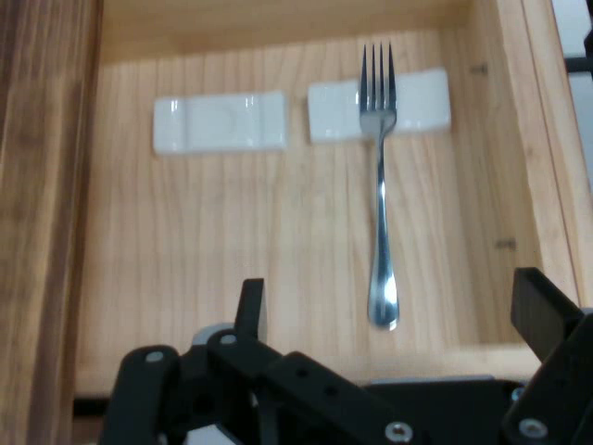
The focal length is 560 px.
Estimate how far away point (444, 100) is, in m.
0.40
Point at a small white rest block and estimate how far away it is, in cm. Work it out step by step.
Pixel: (223, 122)
Endpoints: (154, 127), (286, 120)
Apparent span = √((286 − 154)² + (127 − 120)²) = 132 px
Physical span ≈ 10.1 cm
Depth = focal length × physical span ÷ apparent span = 560 × 10.1 ÷ 132 = 42.8 cm
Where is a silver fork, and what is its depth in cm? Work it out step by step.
Pixel: (377, 108)
Endpoints: (377, 96), (380, 326)
Apparent span = √((380 − 377)² + (326 − 96)²) = 230 px
Physical span ≈ 16.4 cm
Depth = focal length × physical span ÷ apparent span = 560 × 16.4 ÷ 230 = 39.9 cm
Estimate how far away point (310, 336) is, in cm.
38.4
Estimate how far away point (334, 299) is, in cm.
38.9
